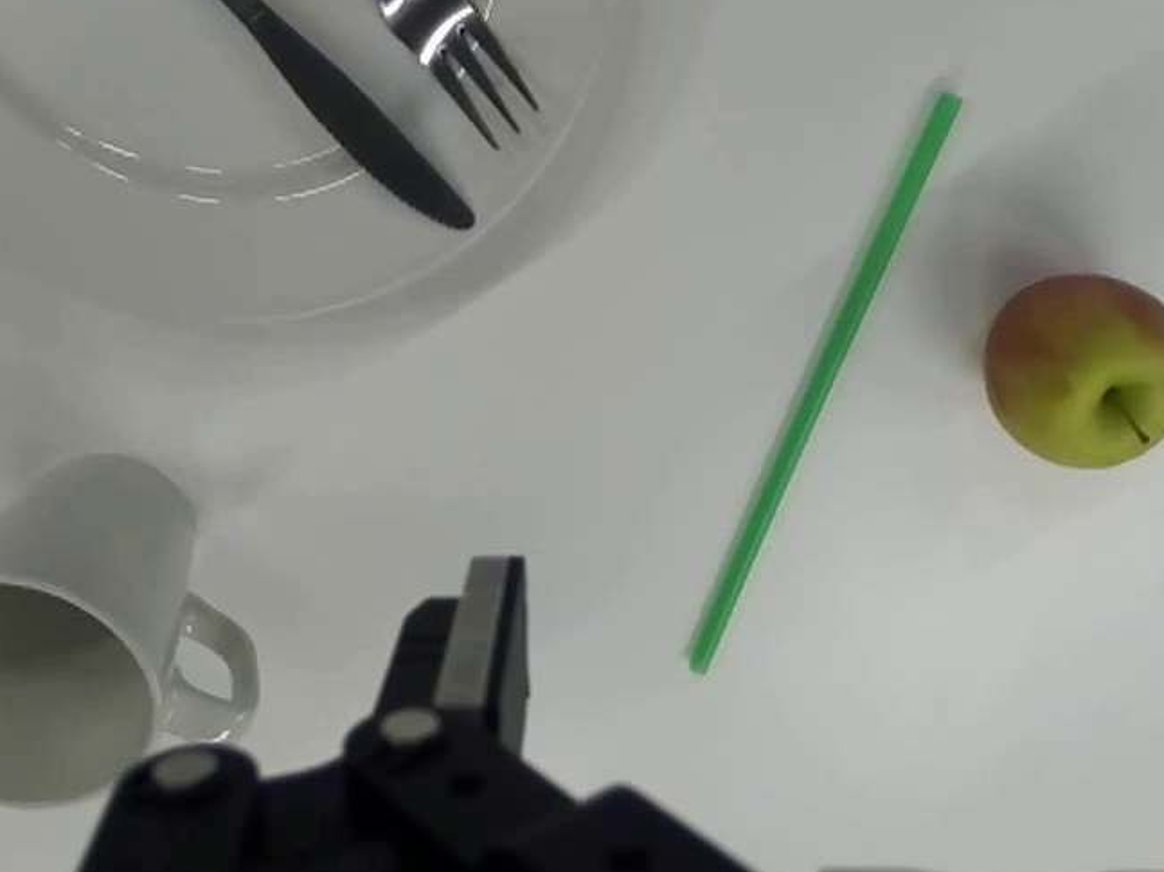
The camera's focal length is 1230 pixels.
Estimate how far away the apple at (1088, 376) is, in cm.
42.3
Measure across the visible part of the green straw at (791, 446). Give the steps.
Actual span: about 24.8 cm
Edge pixels: (692, 667), (951, 93)
Span in pixels = sqrt((951 - 692)^2 + (667 - 93)^2) = 630 px
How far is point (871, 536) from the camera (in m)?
0.499
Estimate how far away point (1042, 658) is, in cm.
53.3
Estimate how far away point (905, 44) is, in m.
0.413
